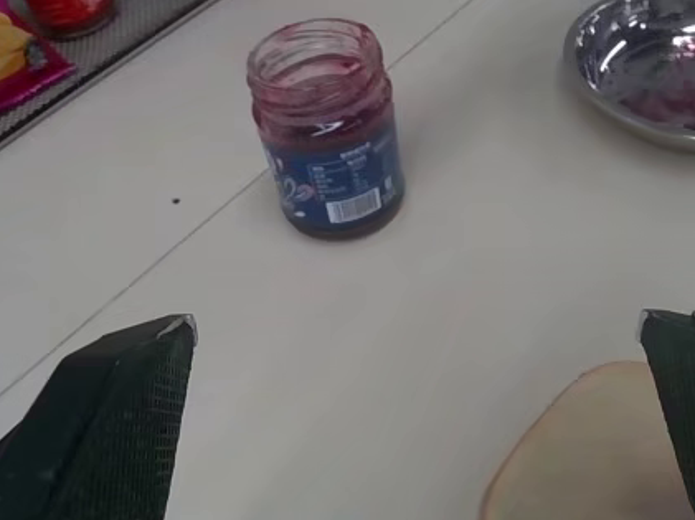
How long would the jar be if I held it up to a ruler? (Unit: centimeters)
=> 9.2 centimeters.
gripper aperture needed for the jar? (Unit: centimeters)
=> 5.3 centimeters.
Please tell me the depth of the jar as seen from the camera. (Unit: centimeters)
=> 24.7 centimeters.
